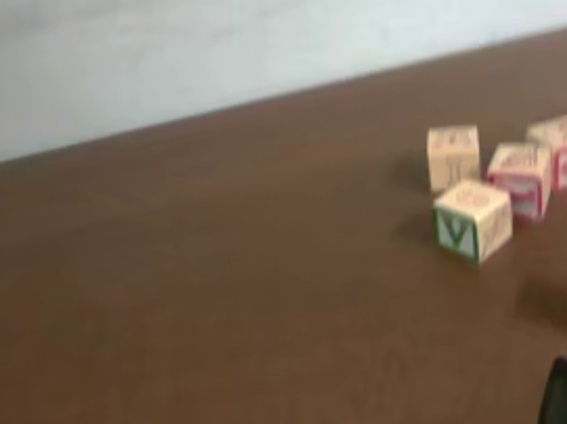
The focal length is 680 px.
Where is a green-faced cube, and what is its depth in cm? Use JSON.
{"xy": [473, 216], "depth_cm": 35.9}
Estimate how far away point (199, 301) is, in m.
0.401
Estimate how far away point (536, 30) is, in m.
0.614
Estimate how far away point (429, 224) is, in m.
0.410
